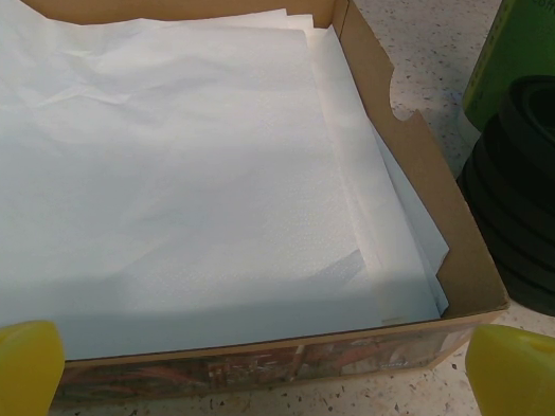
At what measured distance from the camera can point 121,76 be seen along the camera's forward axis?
215mm

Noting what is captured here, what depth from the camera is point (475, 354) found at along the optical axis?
9.3 cm

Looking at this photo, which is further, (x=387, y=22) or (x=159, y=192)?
(x=387, y=22)

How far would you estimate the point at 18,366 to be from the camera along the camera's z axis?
0.08 m

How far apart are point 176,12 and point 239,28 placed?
0.133 feet

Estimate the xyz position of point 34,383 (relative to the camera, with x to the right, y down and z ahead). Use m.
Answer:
(-0.050, 0.036, 0.082)

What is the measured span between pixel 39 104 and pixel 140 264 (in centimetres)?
10.4

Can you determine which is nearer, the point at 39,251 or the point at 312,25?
the point at 39,251

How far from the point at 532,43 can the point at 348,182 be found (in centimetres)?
11.1

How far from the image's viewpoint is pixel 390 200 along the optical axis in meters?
0.18

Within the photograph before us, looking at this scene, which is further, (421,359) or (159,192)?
(159,192)

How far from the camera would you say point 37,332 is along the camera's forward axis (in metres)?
0.08

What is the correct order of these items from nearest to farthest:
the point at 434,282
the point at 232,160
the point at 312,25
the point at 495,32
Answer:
the point at 434,282 → the point at 232,160 → the point at 495,32 → the point at 312,25

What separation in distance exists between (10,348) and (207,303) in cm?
7.7

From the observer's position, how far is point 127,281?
149mm

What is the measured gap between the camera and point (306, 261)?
16.2 centimetres

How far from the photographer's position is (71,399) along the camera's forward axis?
135 mm

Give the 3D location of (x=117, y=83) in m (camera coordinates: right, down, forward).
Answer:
(-0.085, -0.066, 0.212)

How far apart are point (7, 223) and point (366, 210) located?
0.15m

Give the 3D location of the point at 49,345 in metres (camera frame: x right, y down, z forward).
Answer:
(-0.050, 0.030, 0.088)

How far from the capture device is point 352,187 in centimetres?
18.7

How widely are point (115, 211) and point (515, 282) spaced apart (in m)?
0.16

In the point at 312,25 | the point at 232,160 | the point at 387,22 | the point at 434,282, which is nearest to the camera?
the point at 434,282
